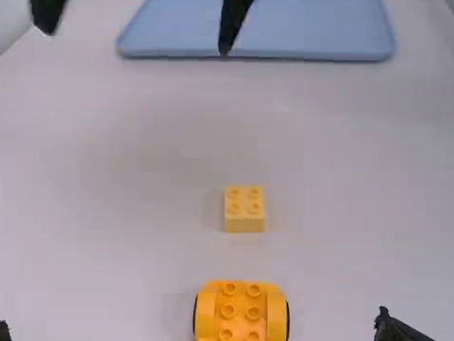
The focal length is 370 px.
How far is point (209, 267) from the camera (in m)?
0.284
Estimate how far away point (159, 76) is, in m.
0.483
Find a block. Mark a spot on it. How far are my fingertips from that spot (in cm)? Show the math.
Where the fingertips would meet: pixel (193, 339), depth ≈ 9.5 cm
Block: pixel (244, 209), depth ≈ 29.7 cm
Ahead = object depth − fingertip depth = 29.7 − 9.5 = 20.2 cm
Right of the fingertips ≈ 4.3 cm
Down from the fingertips ≈ -3.2 cm
Distance = √(ahead² + right² + down²) = √(20.2² + 4.3² + (-3.2)²) = 20.9 cm
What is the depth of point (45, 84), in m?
0.498
